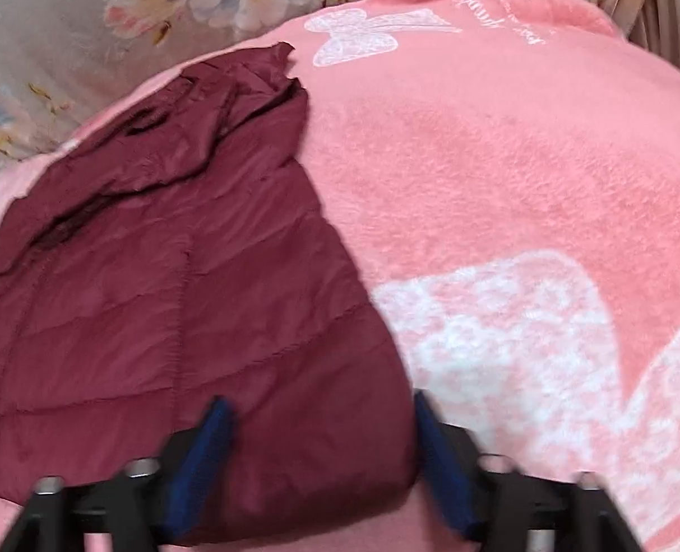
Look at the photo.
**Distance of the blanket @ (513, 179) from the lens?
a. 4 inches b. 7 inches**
b

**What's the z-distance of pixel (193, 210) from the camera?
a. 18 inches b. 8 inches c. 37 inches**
b

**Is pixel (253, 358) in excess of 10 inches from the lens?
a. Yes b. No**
b

